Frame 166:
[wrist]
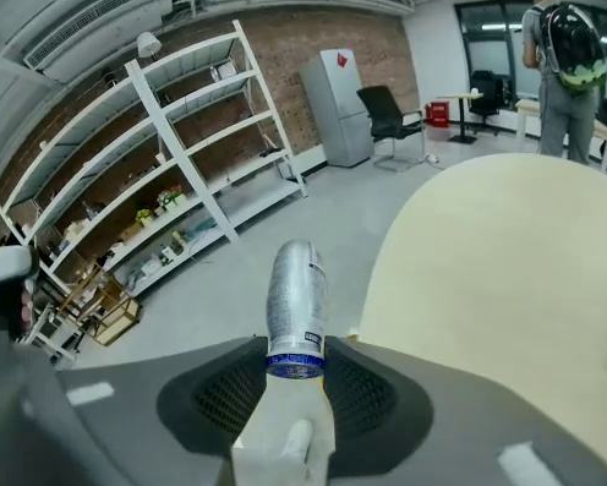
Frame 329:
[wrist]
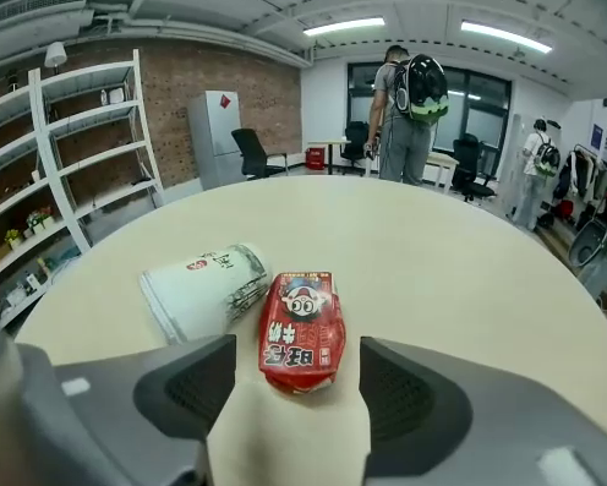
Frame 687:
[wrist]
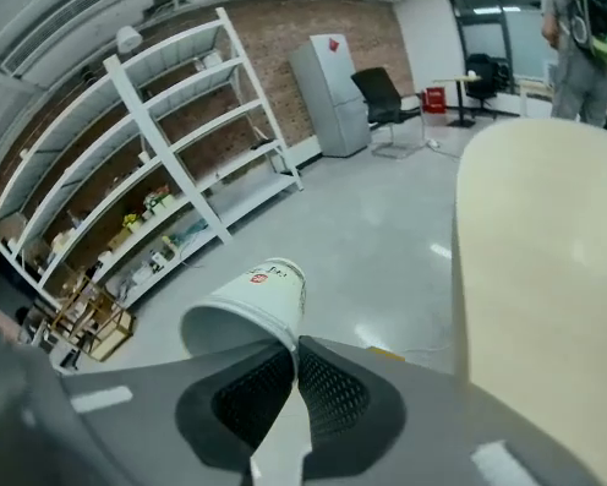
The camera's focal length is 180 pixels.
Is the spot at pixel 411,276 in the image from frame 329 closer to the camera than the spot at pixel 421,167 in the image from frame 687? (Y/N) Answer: Y.
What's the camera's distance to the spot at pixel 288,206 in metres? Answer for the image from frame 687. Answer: 1.9 m.
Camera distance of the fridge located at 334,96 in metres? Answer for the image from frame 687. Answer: 1.8 m.
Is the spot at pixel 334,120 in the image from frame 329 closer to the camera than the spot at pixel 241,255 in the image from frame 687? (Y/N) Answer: N.
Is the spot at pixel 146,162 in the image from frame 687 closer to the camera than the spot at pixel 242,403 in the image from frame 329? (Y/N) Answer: N.
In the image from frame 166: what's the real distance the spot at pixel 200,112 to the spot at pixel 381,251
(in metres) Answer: 2.5 m.
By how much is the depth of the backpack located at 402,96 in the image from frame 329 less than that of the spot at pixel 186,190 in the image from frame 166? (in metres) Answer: 1.0 m.
